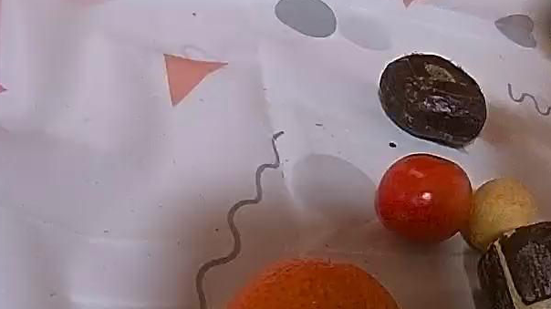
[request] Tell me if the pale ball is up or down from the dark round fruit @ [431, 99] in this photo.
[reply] Down
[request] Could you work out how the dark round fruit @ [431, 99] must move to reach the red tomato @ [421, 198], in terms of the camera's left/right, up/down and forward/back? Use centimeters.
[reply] Left by 1.4 centimetres / down by 3.8 centimetres / back by 4.5 centimetres
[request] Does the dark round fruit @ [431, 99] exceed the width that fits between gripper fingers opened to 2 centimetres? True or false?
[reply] True
